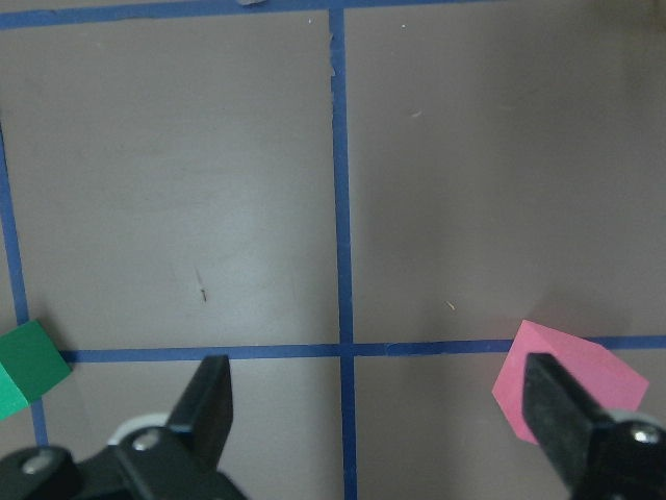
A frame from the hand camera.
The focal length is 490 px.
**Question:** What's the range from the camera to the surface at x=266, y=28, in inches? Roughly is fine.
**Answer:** 12 inches

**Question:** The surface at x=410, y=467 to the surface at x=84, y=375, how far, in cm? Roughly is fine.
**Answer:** 25 centimeters

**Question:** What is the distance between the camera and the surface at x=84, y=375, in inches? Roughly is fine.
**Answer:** 14 inches

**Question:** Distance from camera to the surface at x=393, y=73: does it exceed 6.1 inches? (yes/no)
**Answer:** yes

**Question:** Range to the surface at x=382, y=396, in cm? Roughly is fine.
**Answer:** 36 centimeters

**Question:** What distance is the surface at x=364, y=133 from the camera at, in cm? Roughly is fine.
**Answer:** 33 centimeters

